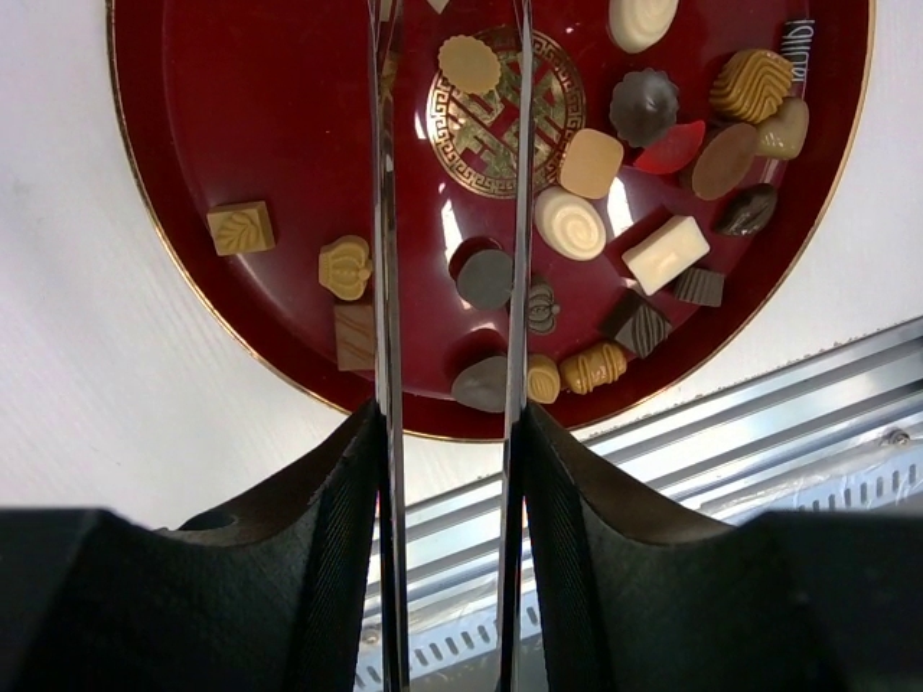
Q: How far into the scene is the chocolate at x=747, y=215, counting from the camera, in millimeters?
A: 267 mm
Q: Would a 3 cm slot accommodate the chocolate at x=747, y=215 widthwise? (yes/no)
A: Yes
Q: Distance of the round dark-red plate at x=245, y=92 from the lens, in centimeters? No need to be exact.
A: 23 cm
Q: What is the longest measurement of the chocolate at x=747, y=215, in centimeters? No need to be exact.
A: 3 cm
